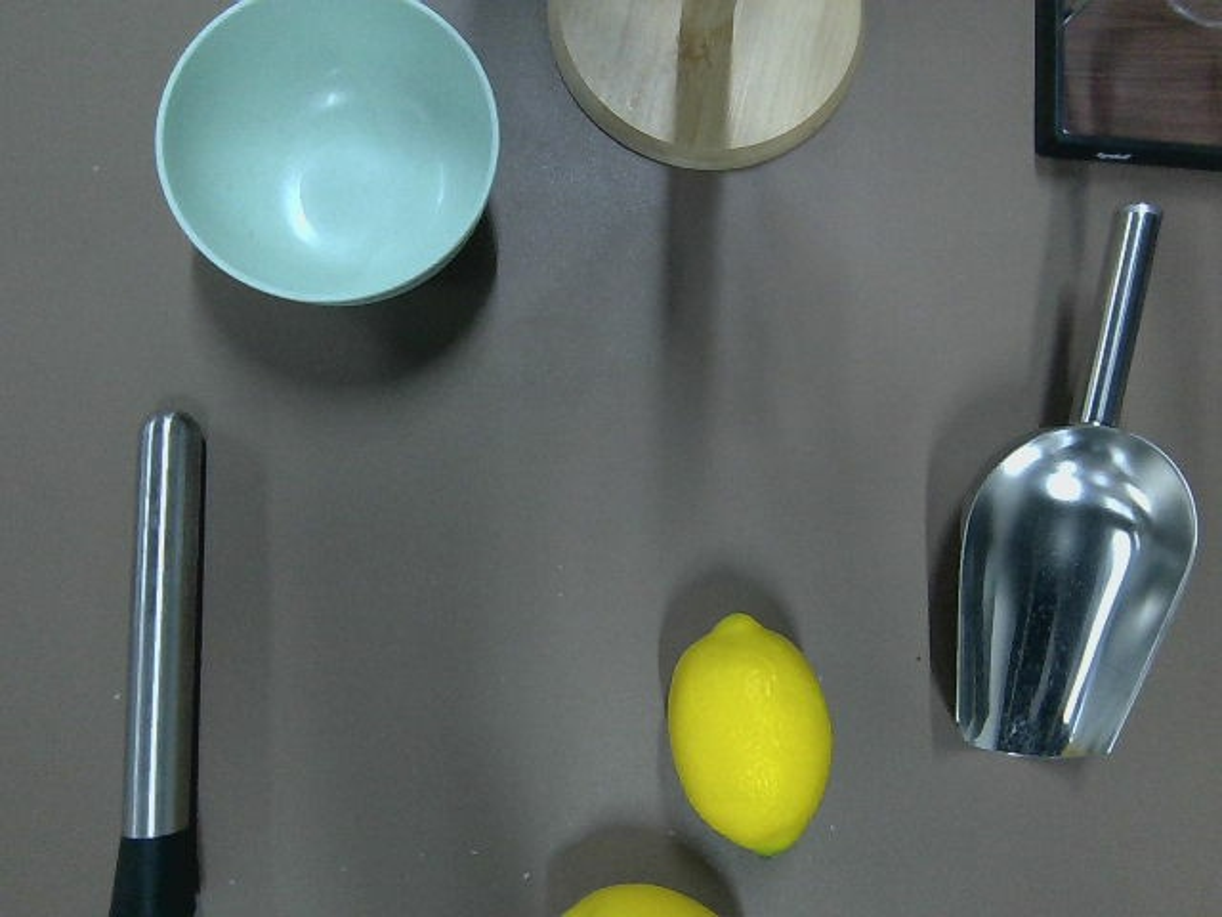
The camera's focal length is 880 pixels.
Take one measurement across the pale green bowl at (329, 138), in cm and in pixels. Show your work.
Actual size ≈ 13.2 cm
Edge pixels: (157, 152), (497, 152)
Size in pixels = 497 - 157 = 340 px
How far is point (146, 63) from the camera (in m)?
0.41
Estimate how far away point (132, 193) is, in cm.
40.0
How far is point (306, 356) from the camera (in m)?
0.40
